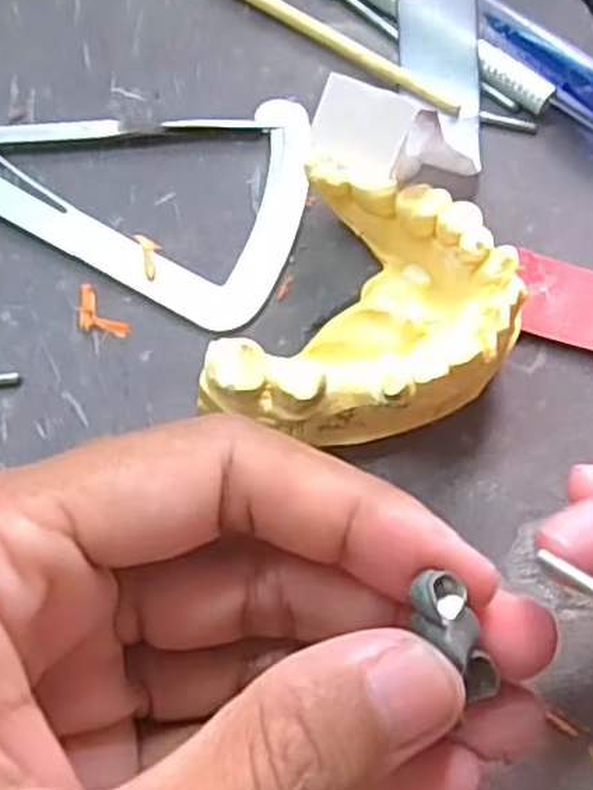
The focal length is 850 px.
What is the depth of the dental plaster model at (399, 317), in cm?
17.3
